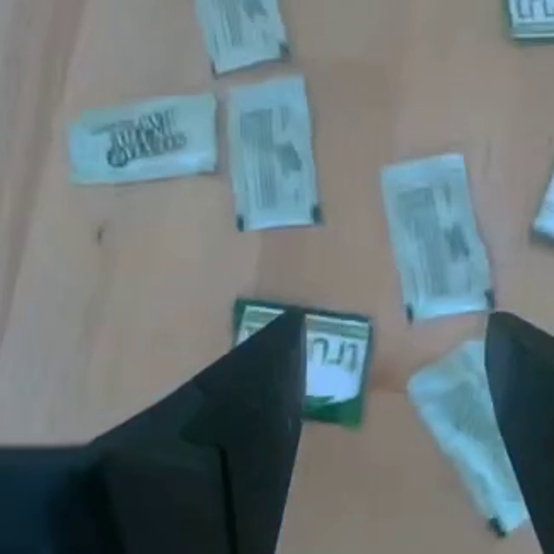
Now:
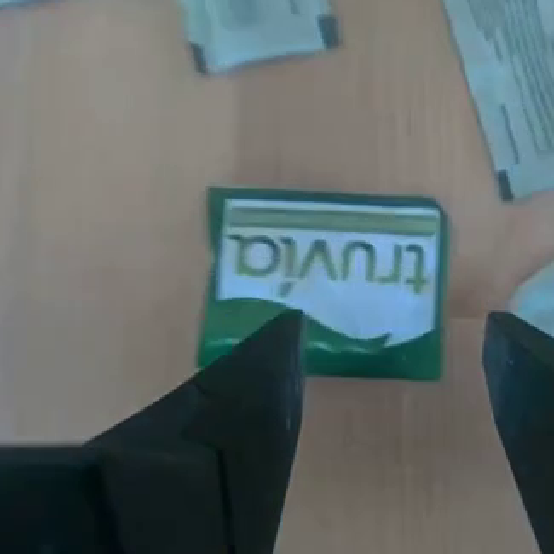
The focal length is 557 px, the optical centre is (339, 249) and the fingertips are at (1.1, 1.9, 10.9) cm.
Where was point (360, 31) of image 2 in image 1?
[334, 215]
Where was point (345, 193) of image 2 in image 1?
[315, 309]
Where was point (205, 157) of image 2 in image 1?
[236, 280]
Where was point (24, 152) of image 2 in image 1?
[134, 267]
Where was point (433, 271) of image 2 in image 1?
[362, 360]
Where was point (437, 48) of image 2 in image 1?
[377, 229]
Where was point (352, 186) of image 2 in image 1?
[320, 305]
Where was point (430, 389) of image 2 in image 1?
[353, 434]
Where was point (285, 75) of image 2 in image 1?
[289, 237]
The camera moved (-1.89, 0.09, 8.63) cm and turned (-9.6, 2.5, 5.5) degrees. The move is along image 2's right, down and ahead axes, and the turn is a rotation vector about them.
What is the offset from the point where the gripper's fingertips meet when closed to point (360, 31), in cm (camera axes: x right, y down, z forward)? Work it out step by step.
In image 1: (334, 215)
Lens distortion: small
With the camera's turn undone = (334, 215) rotated by (9.6, -2.5, -5.5) degrees = (301, 121)
Disparity in y = 121 - 31 = 90 px
Pixels from centre = 121 - 249 = -128 px
Depth = (focal length * move down - pixels from centre * move ahead) / disparity = (557 * 0.09 - (-128) * 8.63) / 90 = (50.13 - (-1104.64)) / 90 = 1154.77 / 90 = 12.8 cm
Right of the camera = (x - centre x) * depth / focal length = (360 - 339) * 12.8 / 557 = 0.5 cm
Down from the camera = (y - centre y) * depth / focal length = (31 - 249) * 12.8 / 557 = -5.0 cm
From the fingertips = (right, down, depth) - fingertips = (0.5, -5.0, 12.8) - (1.1, 1.9, 10.9) = (-0.6, -6.9, 1.9) cm
Would closing now pinch that exact spot? no
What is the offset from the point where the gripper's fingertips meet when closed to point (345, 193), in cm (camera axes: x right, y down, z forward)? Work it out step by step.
In image 1: (315, 309)
Lens distortion: small
With the camera's turn undone = (315, 309) rotated by (9.6, -2.5, -5.5) degrees = (292, 219)
Disparity in x = 292 - 345 = -53 px
Pixels from centre = 292 - 339 = -47 px
Depth = (focal length * move right - pixels from centre * move ahead) / disparity = (557 * (-1.89) - (-47) * 8.63) / (-53) = (-1052.73 - (-405.61)) / (-53) = -647.12 / (-53) = 12.2 cm
Right of the camera = (x - centre x) * depth / focal length = (345 - 339) * 12.2 / 557 = 0.1 cm
Down from the camera = (y - centre y) * depth / focal length = (193 - 249) * 12.2 / 557 = -1.2 cm
From the fingertips = (right, down, depth) - fingertips = (0.1, -1.2, 12.2) - (1.1, 1.9, 10.9) = (-1.0, -3.1, 1.3) cm
Would closing now pinch that exact spot? no
